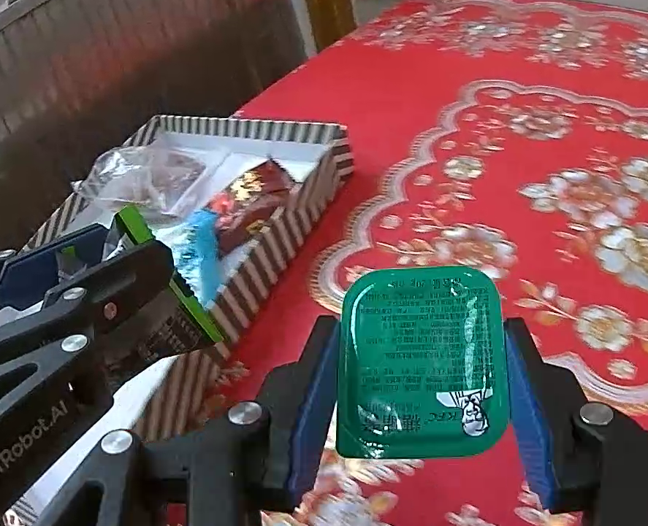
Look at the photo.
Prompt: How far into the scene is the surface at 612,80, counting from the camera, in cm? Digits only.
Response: 33.4

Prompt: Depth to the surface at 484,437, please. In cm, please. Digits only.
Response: 9.8

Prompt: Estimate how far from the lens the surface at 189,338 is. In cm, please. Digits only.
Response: 16.2

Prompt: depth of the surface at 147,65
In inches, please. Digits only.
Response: 22.0

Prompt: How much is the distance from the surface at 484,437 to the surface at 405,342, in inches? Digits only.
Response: 1.2

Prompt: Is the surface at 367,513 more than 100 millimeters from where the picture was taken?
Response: yes

